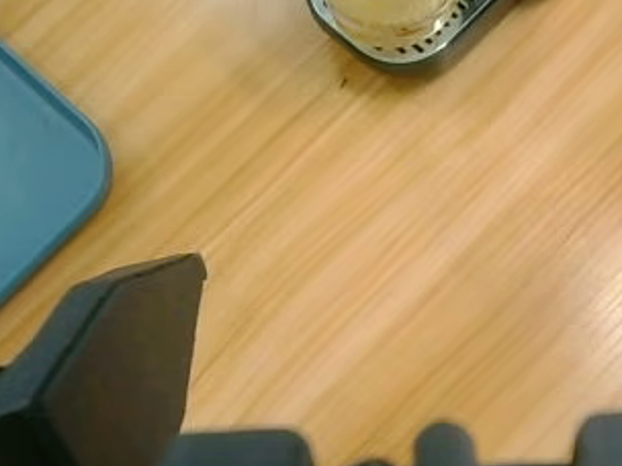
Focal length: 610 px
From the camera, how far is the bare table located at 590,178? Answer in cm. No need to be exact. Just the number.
28
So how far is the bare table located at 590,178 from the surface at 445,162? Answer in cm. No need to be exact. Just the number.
7
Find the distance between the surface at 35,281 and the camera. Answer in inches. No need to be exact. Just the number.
13
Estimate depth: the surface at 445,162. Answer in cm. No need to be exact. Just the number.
30
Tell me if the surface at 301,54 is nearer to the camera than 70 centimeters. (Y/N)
Y
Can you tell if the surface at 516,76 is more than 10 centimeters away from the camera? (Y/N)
Y
